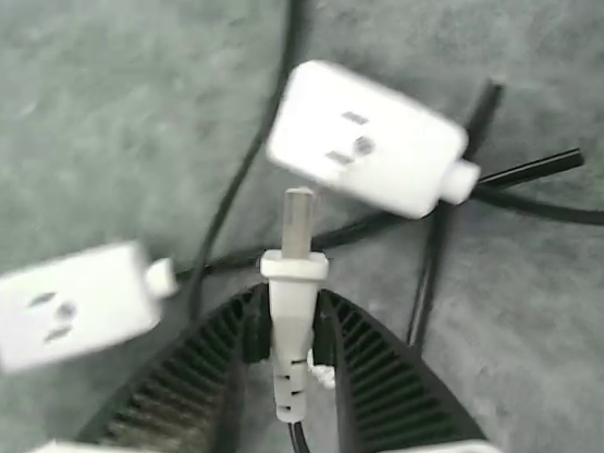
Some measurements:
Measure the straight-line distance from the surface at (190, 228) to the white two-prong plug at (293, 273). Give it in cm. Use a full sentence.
The surface at (190, 228) and the white two-prong plug at (293, 273) are 6.3 centimetres apart.
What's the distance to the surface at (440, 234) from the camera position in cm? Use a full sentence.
The surface at (440, 234) appears at a camera distance of 15.6 centimetres.
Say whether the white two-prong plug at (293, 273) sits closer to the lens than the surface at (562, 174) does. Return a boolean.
true
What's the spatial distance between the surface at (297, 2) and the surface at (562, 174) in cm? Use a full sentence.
Going straight from the surface at (297, 2) to the surface at (562, 174) covers 9.7 centimetres.
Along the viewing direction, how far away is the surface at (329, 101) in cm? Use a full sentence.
From the lens, the surface at (329, 101) is about 13.2 centimetres away.
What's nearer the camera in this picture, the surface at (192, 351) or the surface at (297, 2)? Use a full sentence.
Comparing the surface at (192, 351) with the surface at (297, 2), the nearer to the camera is the surface at (192, 351).
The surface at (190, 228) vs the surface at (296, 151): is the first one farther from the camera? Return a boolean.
true
